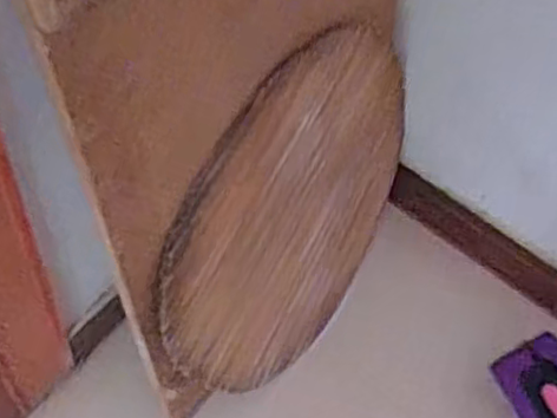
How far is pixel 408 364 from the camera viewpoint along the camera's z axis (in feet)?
4.25

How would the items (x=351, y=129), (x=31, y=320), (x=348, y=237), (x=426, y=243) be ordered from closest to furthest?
(x=31, y=320), (x=351, y=129), (x=348, y=237), (x=426, y=243)

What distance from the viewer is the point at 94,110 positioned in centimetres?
66.3

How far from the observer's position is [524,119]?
1327mm

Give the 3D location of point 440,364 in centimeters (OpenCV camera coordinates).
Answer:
(27.2, 26.0, 131.0)

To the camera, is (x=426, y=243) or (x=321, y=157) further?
(x=426, y=243)

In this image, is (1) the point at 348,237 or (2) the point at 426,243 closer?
(1) the point at 348,237

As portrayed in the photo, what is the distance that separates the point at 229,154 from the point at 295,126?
12.0cm

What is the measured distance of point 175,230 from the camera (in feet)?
2.85

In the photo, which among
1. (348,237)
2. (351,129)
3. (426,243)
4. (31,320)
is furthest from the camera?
(426,243)

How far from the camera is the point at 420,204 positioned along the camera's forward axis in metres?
1.43

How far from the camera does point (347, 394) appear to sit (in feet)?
4.09

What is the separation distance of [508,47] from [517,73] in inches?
1.83

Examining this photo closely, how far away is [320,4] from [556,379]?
71.3 centimetres

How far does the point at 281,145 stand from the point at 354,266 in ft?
1.39

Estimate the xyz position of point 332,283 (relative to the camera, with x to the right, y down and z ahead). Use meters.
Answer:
(0.088, 0.123, 1.287)

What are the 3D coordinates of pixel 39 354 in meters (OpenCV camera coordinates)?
(-0.328, 0.200, 1.080)

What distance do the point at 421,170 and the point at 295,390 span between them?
0.47 metres

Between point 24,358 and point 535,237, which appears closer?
point 24,358

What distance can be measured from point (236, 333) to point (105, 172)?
412 millimetres

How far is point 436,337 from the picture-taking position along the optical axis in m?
1.32

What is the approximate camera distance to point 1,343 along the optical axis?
946mm

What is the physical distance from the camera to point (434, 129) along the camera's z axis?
1.40 metres
